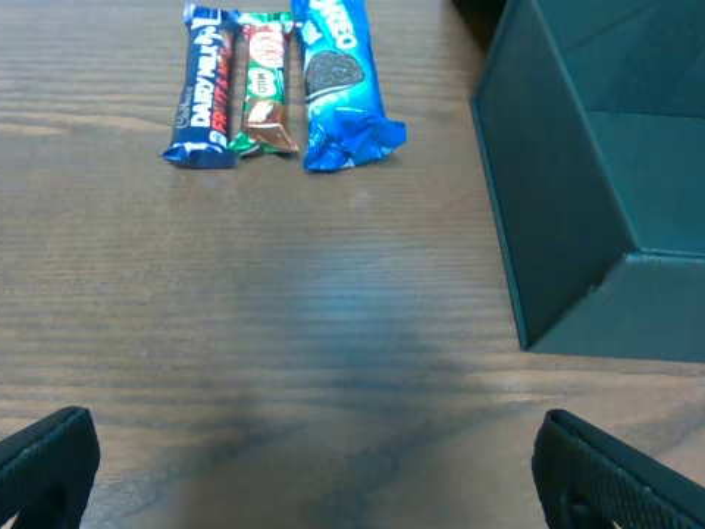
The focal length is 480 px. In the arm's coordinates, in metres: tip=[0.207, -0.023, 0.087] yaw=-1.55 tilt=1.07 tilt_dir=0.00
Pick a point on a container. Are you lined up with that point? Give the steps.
Container: pixel (632, 177)
Spot straight below the gripper: (295, 509)
Error right in the picture ≈ 0.195 m
Error up in the picture ≈ 0.178 m
Picture right, in the arm's axes = (cos(yaw), sin(yaw)) = (cos(-1.55), sin(-1.55)) = (0.021, -1.000)
Picture up, in the arm's axes = (-sin(yaw), cos(yaw)) = (1.000, 0.021)
Move = error right × picture right + error up × picture up = 0.195 × (0.021, -1.000) + 0.178 × (1.000, 0.021) = (0.182, -0.191) m
Goal = tip + move = (0.207, -0.023) + (0.182, -0.191) = (0.389, -0.214) m
Distance to move = √(0.182² + (-0.191)²) = 0.264 m
Lined up (within 0.02 m)? 0.264 ≥ 0.02, so no
